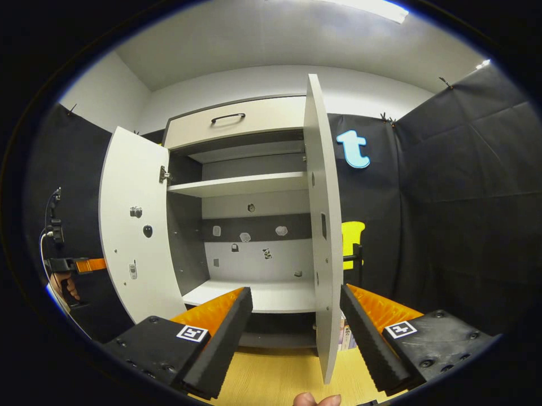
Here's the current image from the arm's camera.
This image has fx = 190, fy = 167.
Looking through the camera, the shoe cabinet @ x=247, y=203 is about 81.5 cm away.
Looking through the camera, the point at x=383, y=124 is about 100.8 cm away.
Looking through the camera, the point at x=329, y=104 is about 108.8 cm away.
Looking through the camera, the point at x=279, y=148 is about 69.5 cm away.
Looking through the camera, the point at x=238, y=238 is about 80.7 cm away.
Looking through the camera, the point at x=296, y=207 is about 79.9 cm away.
